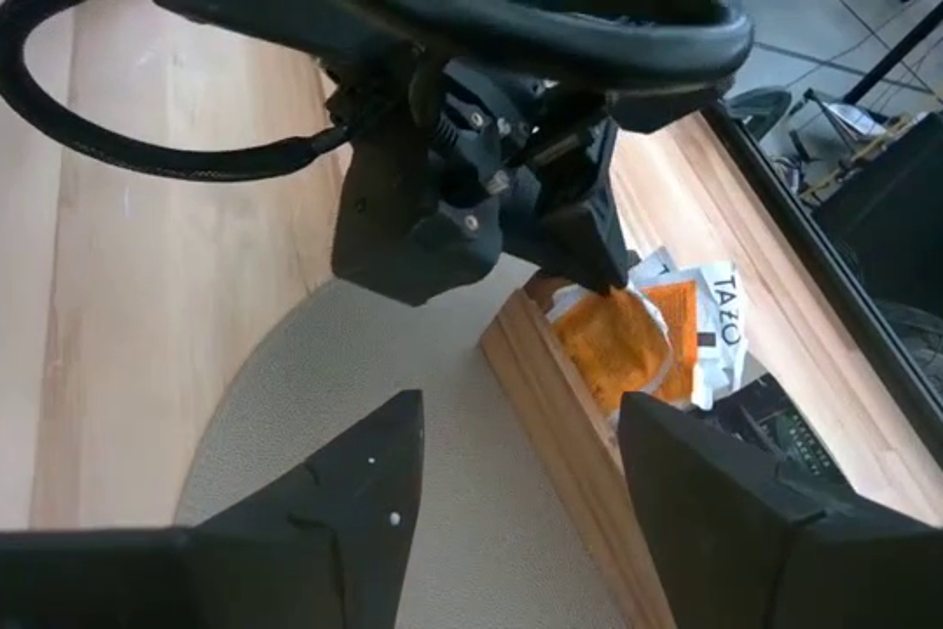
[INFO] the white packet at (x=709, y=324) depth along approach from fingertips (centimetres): 15
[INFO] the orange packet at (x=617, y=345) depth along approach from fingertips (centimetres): 14
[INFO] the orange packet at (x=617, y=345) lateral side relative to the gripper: right
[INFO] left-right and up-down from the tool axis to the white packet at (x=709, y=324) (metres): right 0.10; down 0.04
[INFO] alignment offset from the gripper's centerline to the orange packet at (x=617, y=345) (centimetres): right 5; down 5
